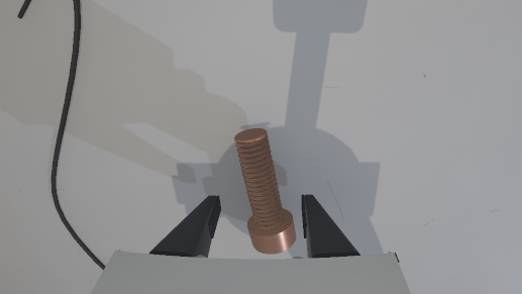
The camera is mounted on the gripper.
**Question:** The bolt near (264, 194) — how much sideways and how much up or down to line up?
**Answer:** 0.3 cm right / 1.1 cm up

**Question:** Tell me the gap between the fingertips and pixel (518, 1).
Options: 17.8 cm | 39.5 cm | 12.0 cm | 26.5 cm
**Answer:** 17.8 cm

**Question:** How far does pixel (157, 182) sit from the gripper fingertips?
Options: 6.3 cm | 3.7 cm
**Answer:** 6.3 cm

